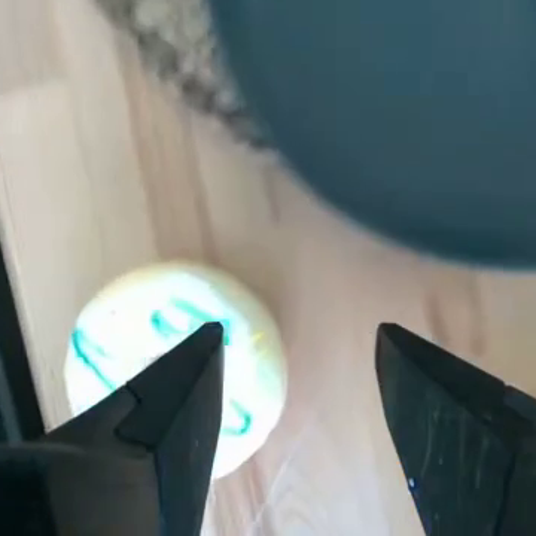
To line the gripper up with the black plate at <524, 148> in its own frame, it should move 7 centimetres right and 4 centimetres up.
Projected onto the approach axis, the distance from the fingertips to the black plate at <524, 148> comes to 6 centimetres.
